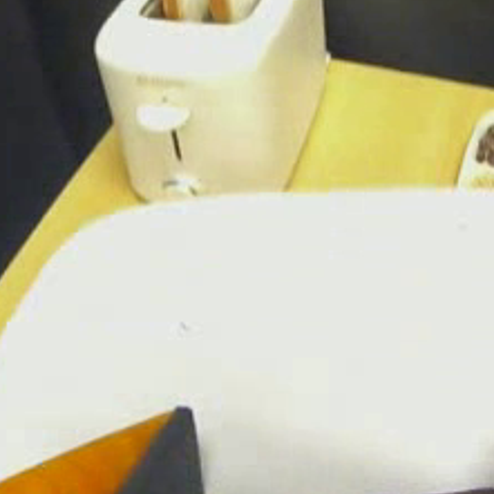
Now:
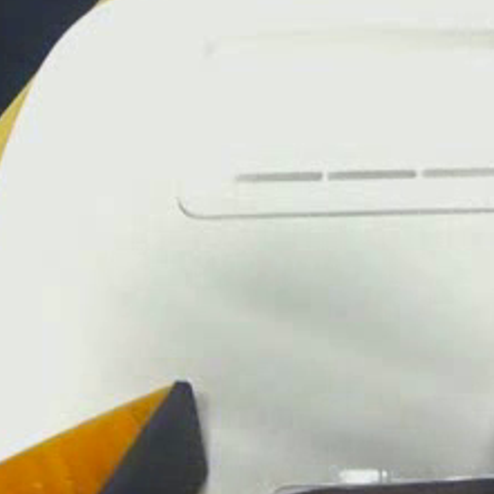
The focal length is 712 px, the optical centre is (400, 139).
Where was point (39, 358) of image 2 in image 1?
out of view
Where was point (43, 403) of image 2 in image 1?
out of view
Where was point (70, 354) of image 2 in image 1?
out of view
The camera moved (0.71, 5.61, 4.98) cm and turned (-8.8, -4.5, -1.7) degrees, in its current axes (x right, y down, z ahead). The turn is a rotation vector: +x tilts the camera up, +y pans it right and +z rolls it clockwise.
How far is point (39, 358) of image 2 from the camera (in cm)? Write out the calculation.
In image 1: out of view, so can't triangulate
Estimated depth ≈ 15.5 cm
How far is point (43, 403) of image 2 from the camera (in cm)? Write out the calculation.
In image 1: out of view, so can't triangulate
Estimated depth ≈ 14.8 cm
